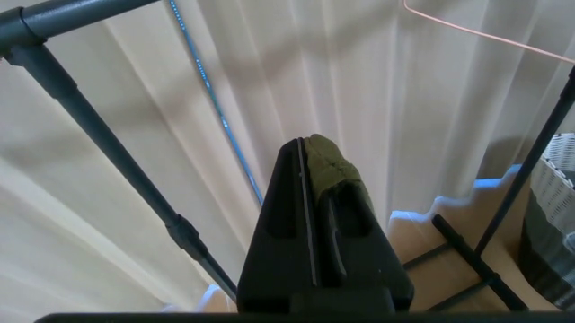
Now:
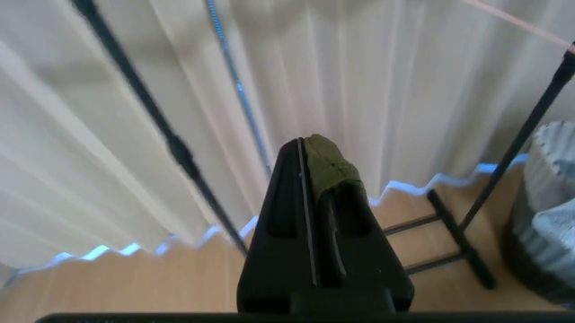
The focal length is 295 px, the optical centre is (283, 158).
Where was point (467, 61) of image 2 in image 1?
[460, 86]
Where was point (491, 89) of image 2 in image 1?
[484, 109]
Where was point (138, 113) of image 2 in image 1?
[122, 182]
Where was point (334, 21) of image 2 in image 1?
[326, 63]
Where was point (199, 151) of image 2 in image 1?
[193, 213]
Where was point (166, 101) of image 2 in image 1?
[154, 166]
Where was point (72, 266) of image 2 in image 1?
out of view
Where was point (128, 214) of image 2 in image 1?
[116, 293]
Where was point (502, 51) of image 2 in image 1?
[490, 73]
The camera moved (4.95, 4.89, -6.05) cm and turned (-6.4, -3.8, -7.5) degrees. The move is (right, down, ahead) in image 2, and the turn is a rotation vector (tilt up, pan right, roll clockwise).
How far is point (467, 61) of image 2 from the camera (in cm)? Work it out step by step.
In image 1: (460, 86)
Lens distortion: small
Without the rotation = (460, 86) rotated by (6.4, 3.8, 7.5) degrees = (505, 73)
Disparity in x = 505 - 467 = 38 px
Pixels from centre = 505 - 283 = 222 px
Depth = (focal length × move right - pixels from centre × move ahead) / disparity = (295 × 4.95 - 222 × (-6.05)) / 38 = (1460.25 - (-1343.1)) / 38 = 2803.35 / 38 = 73.8 cm
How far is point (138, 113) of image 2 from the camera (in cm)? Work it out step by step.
In image 1: (122, 182)
Lens distortion: small
Without the rotation = (122, 182) rotated by (6.4, 3.8, 7.5) degrees = (147, 130)
Disparity in y = 130 - 113 = 17 px
Pixels from centre = 130 - 158 = -28 px
Depth = (focal length × move down - pixels from centre × move ahead) / disparity = (295 × 4.89 - (-28) × (-6.05)) / 17 = (1442.55 - 169.4) / 17 = 1273.15 / 17 = 74.9 cm
